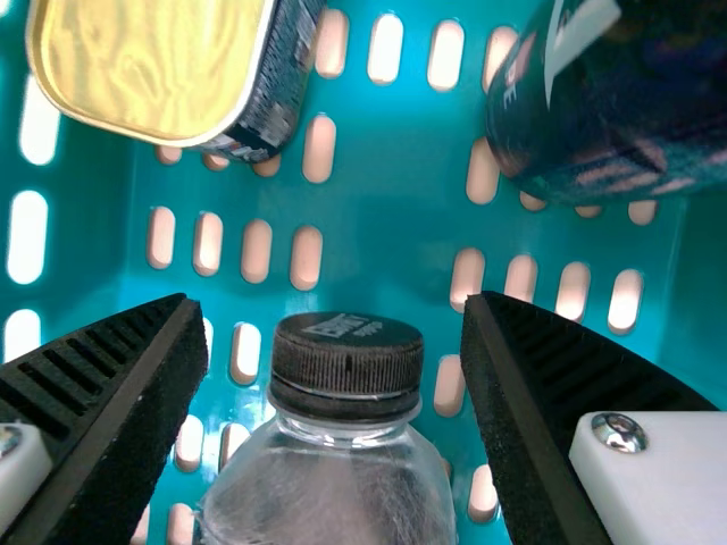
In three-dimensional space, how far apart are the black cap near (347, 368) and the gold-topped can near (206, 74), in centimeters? It comes to 7.5 cm.
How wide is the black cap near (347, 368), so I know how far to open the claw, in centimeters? About 3.7 cm, judging by the image.
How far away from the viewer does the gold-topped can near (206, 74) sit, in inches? Roughly 4.0 in.
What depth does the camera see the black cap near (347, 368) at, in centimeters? Looks like 9.9 cm.
